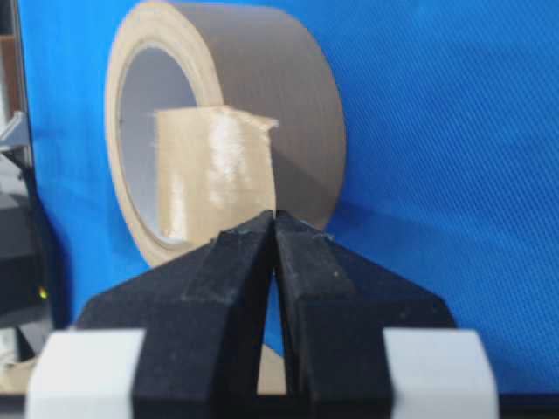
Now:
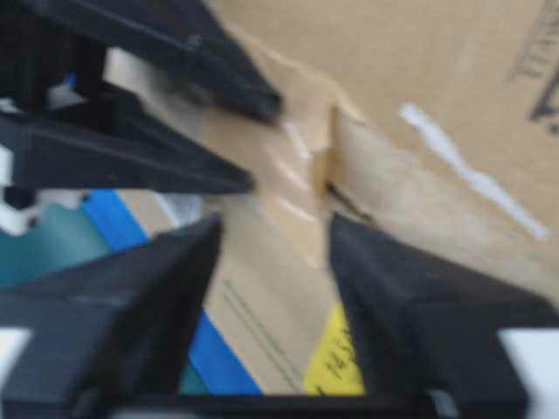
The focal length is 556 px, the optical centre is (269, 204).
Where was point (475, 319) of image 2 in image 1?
on the gripper
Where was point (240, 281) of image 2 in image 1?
out of view
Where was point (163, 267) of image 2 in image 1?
on the gripper
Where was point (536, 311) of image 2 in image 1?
on the gripper
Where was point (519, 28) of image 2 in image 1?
out of view
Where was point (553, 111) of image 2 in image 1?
out of view
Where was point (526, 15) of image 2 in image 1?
out of view
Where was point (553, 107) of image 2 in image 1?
out of view
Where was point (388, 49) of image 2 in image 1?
out of view
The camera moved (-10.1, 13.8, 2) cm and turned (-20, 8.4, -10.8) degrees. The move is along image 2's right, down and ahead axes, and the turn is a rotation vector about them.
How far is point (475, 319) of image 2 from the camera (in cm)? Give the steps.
In image 1: it moves with the camera, so can't triangulate
Depth by eye ≈ 7.2 cm
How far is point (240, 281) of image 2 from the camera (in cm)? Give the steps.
In image 1: out of view, so can't triangulate
Depth by eye ≈ 16.6 cm
